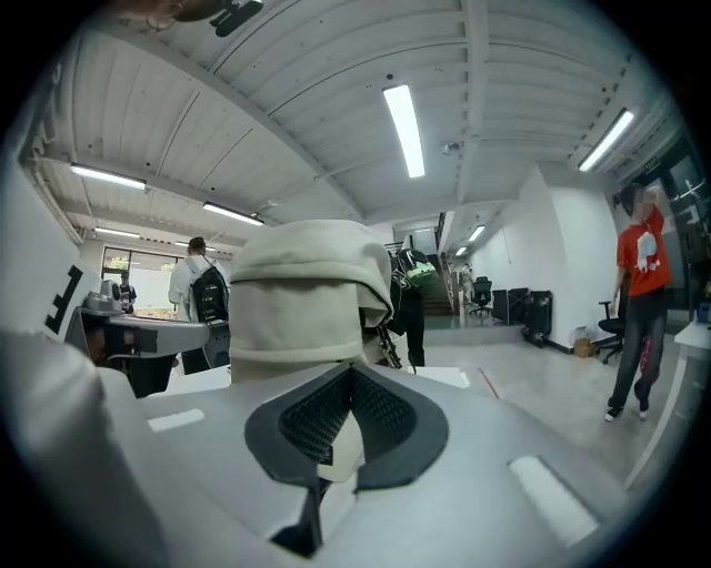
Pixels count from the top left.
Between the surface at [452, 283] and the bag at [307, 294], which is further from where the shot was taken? surface at [452, 283]
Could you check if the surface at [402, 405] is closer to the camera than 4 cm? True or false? False.
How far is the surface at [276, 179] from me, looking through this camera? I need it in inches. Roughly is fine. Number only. 87
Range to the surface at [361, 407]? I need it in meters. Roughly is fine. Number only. 0.09
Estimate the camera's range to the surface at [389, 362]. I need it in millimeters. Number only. 274
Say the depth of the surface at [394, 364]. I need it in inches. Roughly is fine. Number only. 11
